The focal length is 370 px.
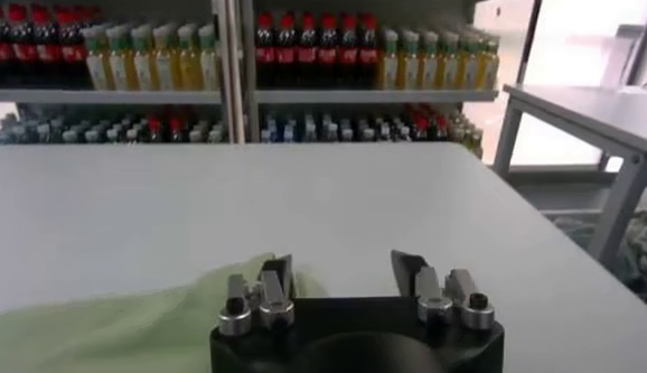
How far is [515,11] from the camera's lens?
1626 millimetres

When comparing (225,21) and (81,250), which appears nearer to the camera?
(81,250)

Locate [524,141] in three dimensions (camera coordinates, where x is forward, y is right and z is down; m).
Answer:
(2.122, 1.175, -0.262)

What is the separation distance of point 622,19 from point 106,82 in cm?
233.3

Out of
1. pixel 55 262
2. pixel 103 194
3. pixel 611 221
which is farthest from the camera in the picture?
pixel 611 221

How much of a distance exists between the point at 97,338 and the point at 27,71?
1.337m

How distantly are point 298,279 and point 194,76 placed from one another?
1100mm

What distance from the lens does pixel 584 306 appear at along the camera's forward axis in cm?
31.9

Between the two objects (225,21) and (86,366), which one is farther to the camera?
(225,21)

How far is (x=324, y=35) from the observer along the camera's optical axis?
4.063ft

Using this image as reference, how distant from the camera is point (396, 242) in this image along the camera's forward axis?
0.400m

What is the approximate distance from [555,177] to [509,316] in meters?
2.373

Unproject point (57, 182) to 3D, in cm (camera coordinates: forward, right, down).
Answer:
(51.0, -35.9, -0.6)

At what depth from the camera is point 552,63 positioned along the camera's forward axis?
1.855 meters

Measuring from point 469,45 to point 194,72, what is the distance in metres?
0.945

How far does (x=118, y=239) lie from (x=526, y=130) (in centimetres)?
220.7

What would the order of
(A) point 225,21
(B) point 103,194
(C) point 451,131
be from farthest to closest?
(C) point 451,131 > (A) point 225,21 > (B) point 103,194

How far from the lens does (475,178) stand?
0.541 meters

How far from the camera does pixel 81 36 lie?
1195 mm

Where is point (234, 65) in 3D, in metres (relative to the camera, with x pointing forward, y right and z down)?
(1.142, -0.271, -0.370)

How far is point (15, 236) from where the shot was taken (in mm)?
400

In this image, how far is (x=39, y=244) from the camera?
0.389m

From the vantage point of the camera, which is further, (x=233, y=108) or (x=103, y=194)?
(x=233, y=108)
